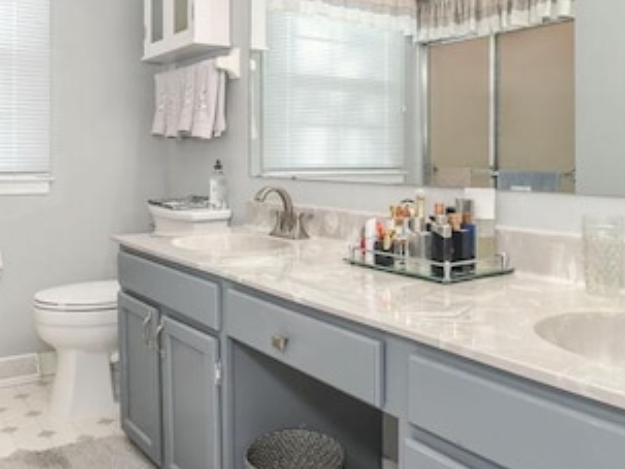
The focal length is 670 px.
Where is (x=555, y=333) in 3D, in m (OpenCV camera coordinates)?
(0.44, 0.18, 1.27)

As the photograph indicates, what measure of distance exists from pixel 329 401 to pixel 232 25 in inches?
61.9

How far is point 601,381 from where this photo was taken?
2.99ft

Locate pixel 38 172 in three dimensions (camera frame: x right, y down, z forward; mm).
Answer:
(-1289, -294, 3104)

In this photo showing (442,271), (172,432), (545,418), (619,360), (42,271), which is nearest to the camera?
(545,418)

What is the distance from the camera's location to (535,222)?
1.67 meters

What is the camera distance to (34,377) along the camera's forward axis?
10.5 feet

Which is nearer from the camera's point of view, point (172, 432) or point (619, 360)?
point (619, 360)

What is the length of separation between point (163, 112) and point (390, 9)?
1.50 metres

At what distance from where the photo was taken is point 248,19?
264cm

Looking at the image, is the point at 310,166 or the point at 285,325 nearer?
the point at 285,325

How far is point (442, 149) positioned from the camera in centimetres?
189

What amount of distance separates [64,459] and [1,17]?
1.92 metres

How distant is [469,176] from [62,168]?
6.94ft

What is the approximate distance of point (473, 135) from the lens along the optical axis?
1.80 meters

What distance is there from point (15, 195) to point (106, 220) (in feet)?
1.47

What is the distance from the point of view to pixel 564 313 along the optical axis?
1.29m

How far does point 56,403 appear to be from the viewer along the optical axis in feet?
9.07

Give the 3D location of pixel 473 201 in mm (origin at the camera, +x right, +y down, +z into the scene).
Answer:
(408, -88, 1725)

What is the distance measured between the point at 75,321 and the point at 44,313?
13cm

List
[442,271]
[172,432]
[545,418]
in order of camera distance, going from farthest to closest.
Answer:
[172,432] → [442,271] → [545,418]

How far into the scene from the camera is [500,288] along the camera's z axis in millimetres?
1504

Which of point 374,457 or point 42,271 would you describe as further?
point 42,271
